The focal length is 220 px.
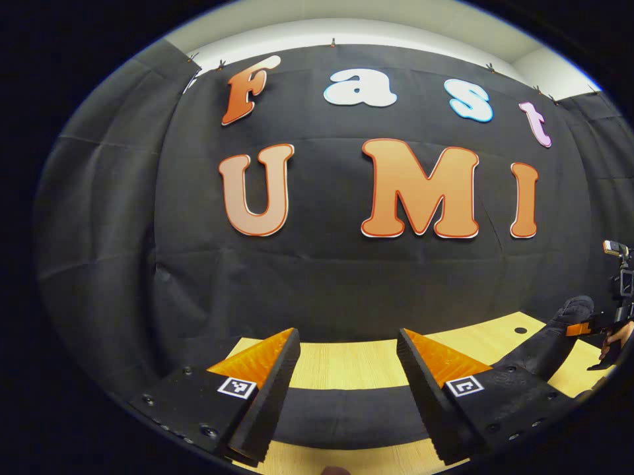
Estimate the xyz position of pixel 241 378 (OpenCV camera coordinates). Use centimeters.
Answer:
(-4.0, 7.5, 7.6)

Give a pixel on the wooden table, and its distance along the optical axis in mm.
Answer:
[347, 365], 517 mm

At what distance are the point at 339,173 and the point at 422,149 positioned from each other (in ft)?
0.87

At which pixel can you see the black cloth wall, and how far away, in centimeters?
(333, 276), 63.0 centimeters

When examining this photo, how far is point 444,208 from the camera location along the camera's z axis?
1.763ft

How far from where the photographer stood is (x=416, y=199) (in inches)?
21.56

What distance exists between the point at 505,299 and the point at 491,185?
1.631 ft

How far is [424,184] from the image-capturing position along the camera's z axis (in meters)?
0.54

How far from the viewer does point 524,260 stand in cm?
49.1

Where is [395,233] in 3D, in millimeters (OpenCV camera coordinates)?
(223, -15, 574)

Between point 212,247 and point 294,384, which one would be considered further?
point 212,247

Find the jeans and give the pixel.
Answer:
[347, 412]

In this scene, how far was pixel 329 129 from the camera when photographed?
56.7cm

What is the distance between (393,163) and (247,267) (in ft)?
1.94

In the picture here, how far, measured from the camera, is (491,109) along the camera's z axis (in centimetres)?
43.0

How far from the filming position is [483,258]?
0.54m

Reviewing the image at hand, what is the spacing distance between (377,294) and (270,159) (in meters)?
0.58

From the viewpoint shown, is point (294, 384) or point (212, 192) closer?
point (294, 384)

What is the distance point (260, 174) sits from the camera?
25.01 inches
